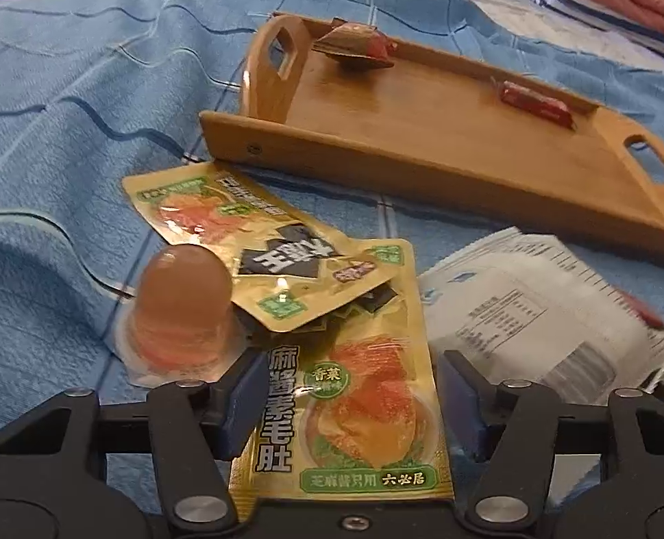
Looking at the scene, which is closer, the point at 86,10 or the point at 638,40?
the point at 86,10

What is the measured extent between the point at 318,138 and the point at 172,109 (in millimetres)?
91

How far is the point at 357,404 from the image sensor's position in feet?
0.45

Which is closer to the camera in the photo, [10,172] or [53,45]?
[10,172]

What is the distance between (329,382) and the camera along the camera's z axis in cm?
14.4

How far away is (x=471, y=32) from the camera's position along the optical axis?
0.56 m

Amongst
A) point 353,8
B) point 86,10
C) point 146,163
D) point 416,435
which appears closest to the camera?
point 416,435

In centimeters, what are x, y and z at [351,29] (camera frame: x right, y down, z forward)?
(1.5, -19.3, 38.1)

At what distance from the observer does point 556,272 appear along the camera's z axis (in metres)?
0.19

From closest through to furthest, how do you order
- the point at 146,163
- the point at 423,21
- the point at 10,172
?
the point at 10,172 < the point at 146,163 < the point at 423,21

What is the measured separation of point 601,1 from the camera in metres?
1.11

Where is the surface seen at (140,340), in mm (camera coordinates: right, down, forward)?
(-65, 24, 163)

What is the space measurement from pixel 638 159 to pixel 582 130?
0.06 meters

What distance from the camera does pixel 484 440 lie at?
0.10 m

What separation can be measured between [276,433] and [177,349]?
4.9cm

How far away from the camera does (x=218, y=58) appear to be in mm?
373

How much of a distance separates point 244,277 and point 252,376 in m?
0.07

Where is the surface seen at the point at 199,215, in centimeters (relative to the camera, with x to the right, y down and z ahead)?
(-6.1, -2.4, 22.8)

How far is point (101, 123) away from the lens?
0.864 ft

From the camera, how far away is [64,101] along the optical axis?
0.25 meters

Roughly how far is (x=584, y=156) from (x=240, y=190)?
29.5cm

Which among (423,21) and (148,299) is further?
(423,21)

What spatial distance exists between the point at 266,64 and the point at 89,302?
20.5 centimetres
